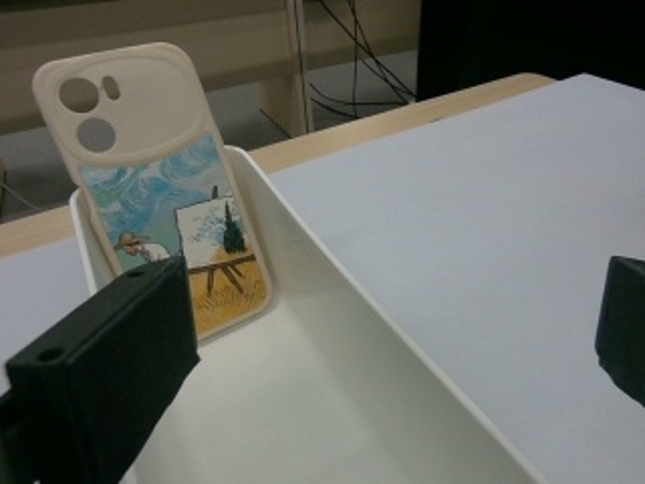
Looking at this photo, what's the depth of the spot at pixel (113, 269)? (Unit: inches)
9.9
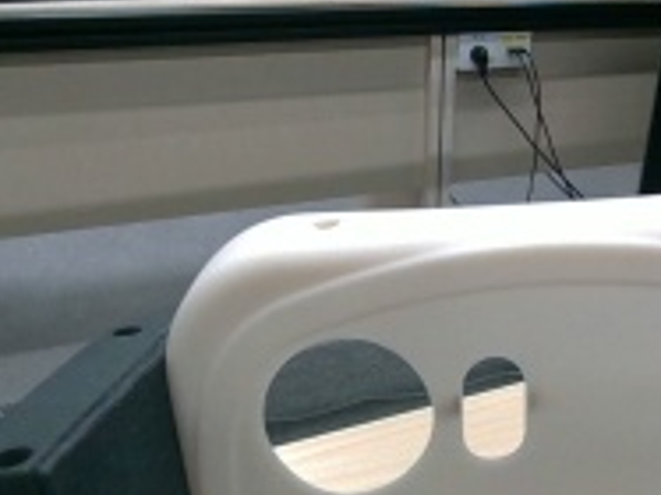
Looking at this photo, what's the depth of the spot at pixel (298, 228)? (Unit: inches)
3.3
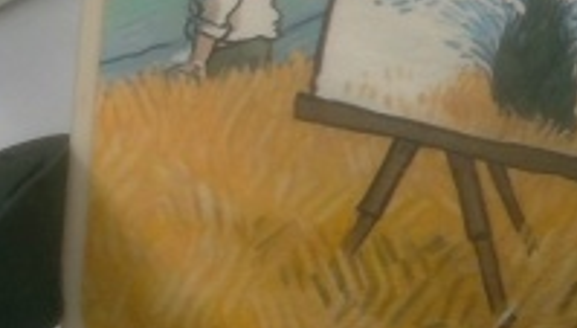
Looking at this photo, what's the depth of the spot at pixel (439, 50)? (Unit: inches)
3.1
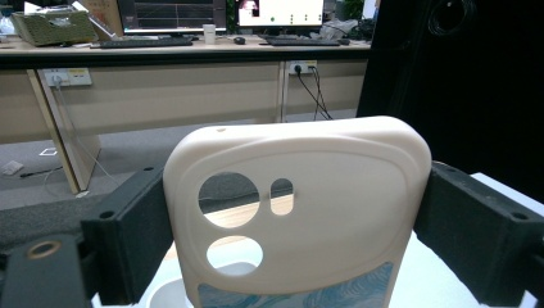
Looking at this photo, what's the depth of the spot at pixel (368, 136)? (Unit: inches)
3.2
